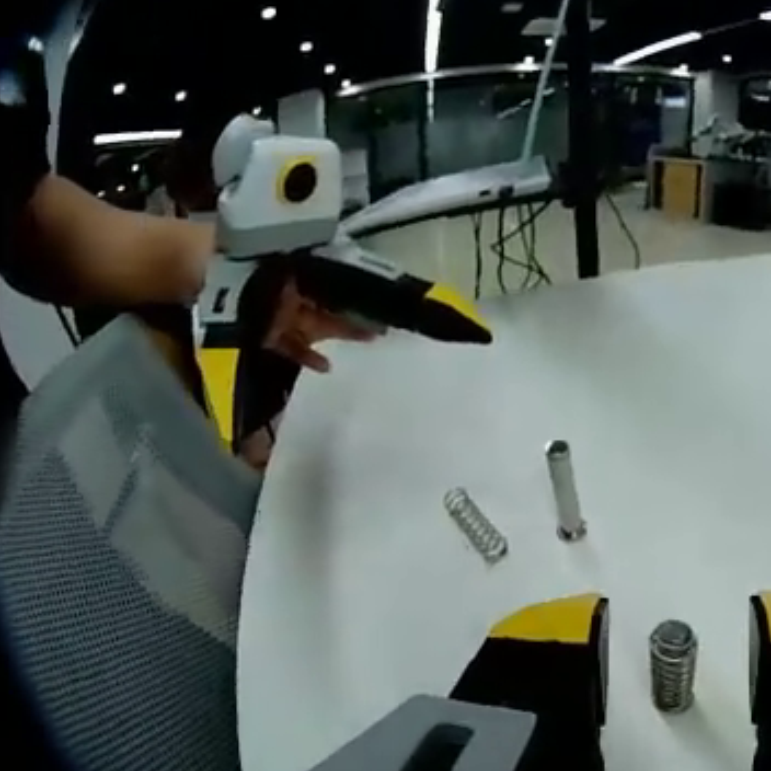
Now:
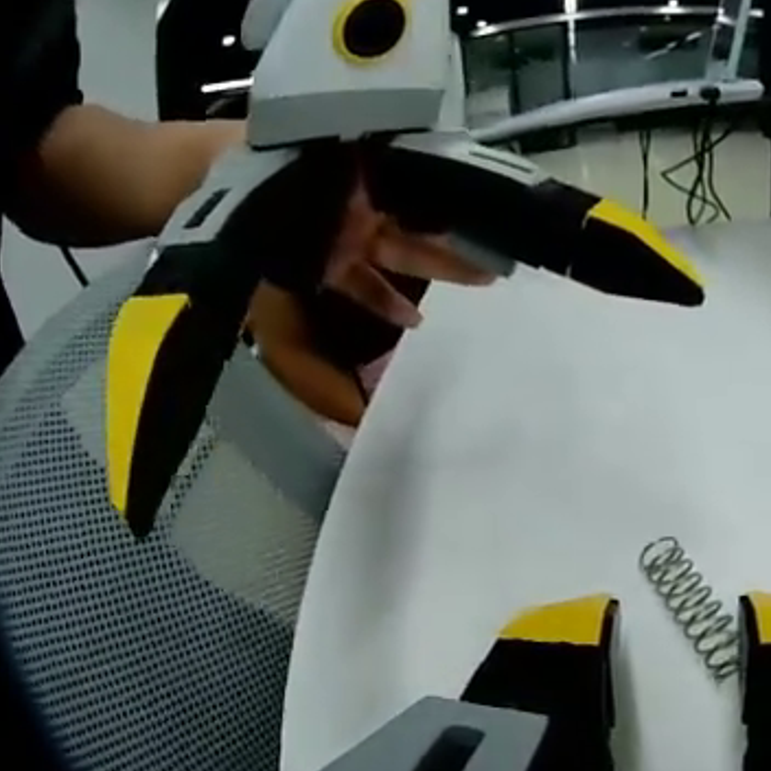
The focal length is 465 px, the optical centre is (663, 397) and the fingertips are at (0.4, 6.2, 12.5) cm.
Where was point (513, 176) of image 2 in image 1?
[383, 274]
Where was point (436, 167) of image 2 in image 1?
[338, 269]
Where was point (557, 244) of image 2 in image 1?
[409, 314]
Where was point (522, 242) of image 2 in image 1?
[390, 314]
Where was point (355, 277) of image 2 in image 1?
[285, 339]
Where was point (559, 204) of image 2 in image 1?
[410, 290]
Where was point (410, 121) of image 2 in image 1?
[320, 239]
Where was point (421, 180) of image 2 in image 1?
[329, 277]
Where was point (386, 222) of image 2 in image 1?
[307, 303]
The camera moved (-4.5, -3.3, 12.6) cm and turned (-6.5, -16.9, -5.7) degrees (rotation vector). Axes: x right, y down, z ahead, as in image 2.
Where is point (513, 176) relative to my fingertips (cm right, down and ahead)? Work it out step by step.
In image 1: (383, 274)
Lens distortion: too large to triangulate
Estimated depth ≈ 14.3 cm
Right of the camera ≈ -5.2 cm
Down from the camera ≈ -7.7 cm
Offset = (right, down, depth) − fingertips = (-5.2, -7.7, 14.3) − (0.4, 6.2, 12.5) = (-5.6, -13.9, 1.8) cm
Would closing now pinch that exact spot? no
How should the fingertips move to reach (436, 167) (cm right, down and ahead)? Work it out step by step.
In image 1: (338, 269)
Lens distortion: too large to triangulate
Estimated depth ≈ 13.5 cm
Right of the camera ≈ -8.0 cm
Down from the camera ≈ -8.1 cm
Offset = (right, down, depth) − fingertips = (-8.0, -8.1, 13.5) − (0.4, 6.2, 12.5) = (-8.4, -14.3, 1.0) cm
Would closing now pinch that exact spot? no
